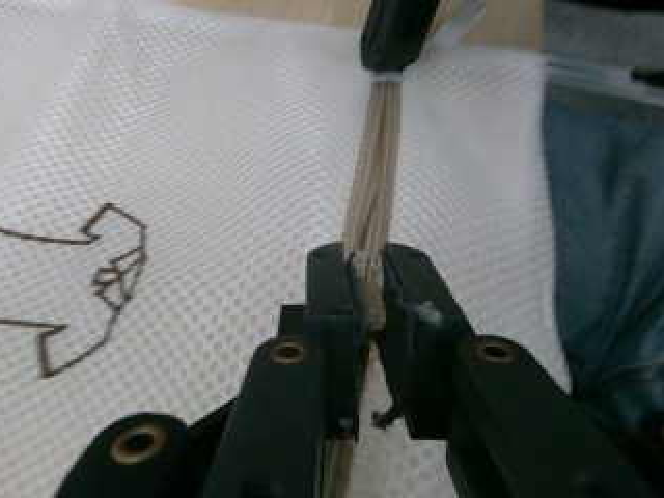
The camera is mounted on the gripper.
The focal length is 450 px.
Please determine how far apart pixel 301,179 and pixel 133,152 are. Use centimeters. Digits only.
7.0

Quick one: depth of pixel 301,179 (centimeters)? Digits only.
17.8

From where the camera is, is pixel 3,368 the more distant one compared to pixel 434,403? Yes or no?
Yes

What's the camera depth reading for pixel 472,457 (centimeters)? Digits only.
6.9

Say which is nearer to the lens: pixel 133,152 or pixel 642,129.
pixel 133,152

